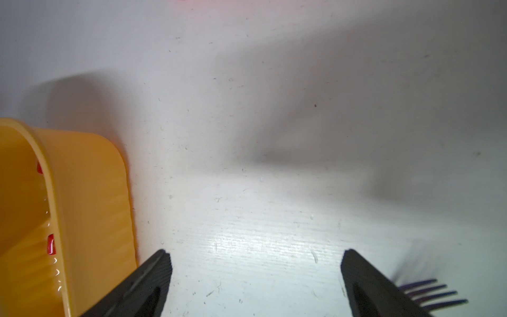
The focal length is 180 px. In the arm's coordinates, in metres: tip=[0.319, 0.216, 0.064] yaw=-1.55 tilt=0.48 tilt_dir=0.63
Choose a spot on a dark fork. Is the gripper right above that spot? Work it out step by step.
Dark fork: pixel (430, 297)
Where the gripper would land: (273, 218)
Gap right in the picture ≈ 0.109 m
Gap up in the picture ≈ -0.039 m
Picture right, in the arm's axes = (cos(yaw), sin(yaw)) = (cos(-1.55), sin(-1.55)) = (0.021, -1.000)
Picture up, in the arm's axes = (-sin(yaw), cos(yaw)) = (1.000, 0.021)
Move = gap right * picture right + gap up * picture up = 0.109 * (0.021, -1.000) + (-0.039) * (1.000, 0.021) = (-0.037, -0.110) m
New position = tip + move = (0.319, 0.216) + (-0.037, -0.110) = (0.282, 0.106) m
Distance to move = sqrt((-0.037)^2 + (-0.110)^2) = 0.116 m
Lined up (within 0.02 m)? 0.116 >= 0.02, so no
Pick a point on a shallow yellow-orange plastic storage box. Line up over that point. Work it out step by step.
Shallow yellow-orange plastic storage box: pixel (71, 201)
Where the gripper would land: (273, 218)
Gap right in the picture ≈ -0.133 m
Gap up in the picture ≈ 0.018 m
Picture right, in the arm's axes = (cos(yaw), sin(yaw)) = (cos(-1.55), sin(-1.55)) = (0.021, -1.000)
Picture up, in the arm's axes = (-sin(yaw), cos(yaw)) = (1.000, 0.021)
Move = gap right * picture right + gap up * picture up = -0.133 * (0.021, -1.000) + 0.018 * (1.000, 0.021) = (0.015, 0.133) m
New position = tip + move = (0.319, 0.216) + (0.015, 0.133) = (0.334, 0.349) m
Distance to move = sqrt(0.015^2 + 0.133^2) = 0.134 m
Lined up already (within 0.02 m)? 0.134 >= 0.02, so no
